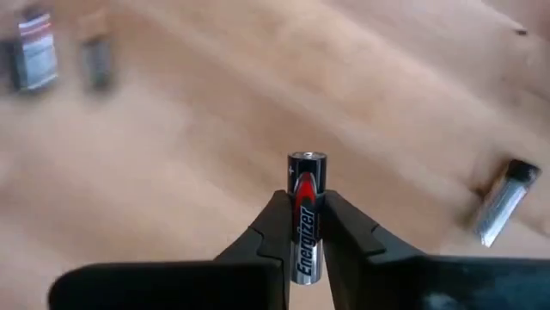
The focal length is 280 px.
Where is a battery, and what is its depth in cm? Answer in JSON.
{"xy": [512, 184], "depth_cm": 16.5}
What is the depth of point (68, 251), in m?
0.19
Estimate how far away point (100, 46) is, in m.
0.17
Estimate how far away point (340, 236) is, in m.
0.08
